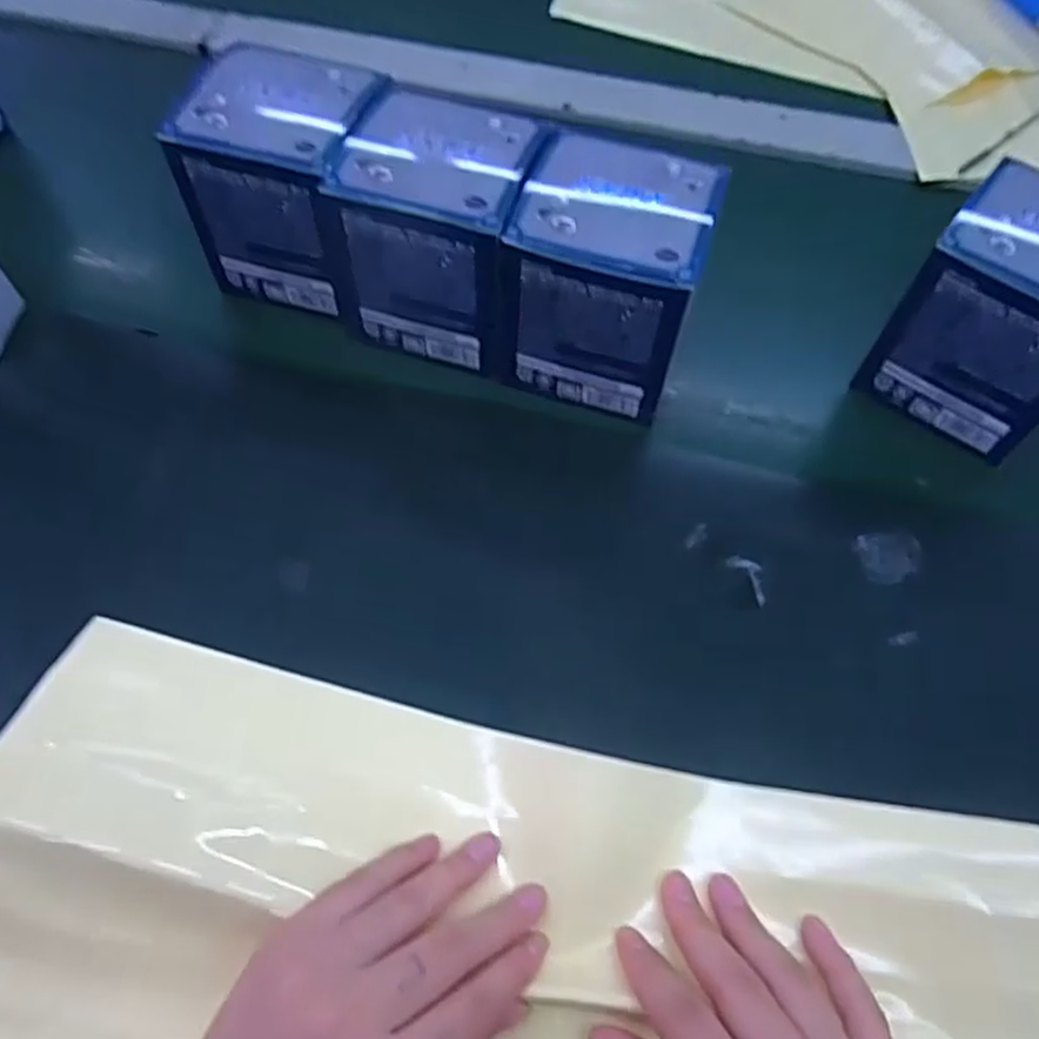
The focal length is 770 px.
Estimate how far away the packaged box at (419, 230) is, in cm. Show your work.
Opposite edges: (447, 98), (393, 350)
True span ≈ 12.4 cm
Apparent span = √((447 − 393)² + (350 − 98)²) = 258 px
Distance from the camera = focal length × true span / apparent span = 770 × 12.4 / 258 = 37.0 cm
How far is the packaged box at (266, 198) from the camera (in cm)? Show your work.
Opposite edges: (283, 50), (236, 293)
True span ≈ 12.4 cm
Apparent span = √((283 − 236)² + (293 − 50)²) = 248 px
Distance from the camera = focal length × true span / apparent span = 770 × 12.4 / 248 = 38.5 cm
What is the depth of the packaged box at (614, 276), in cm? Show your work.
Opposite edges: (638, 145), (562, 401)
True span ≈ 12.5 cm
Apparent span = √((638 − 562)² + (401 − 145)²) = 267 px
Distance from the camera = focal length × true span / apparent span = 770 × 12.5 / 267 = 36.0 cm
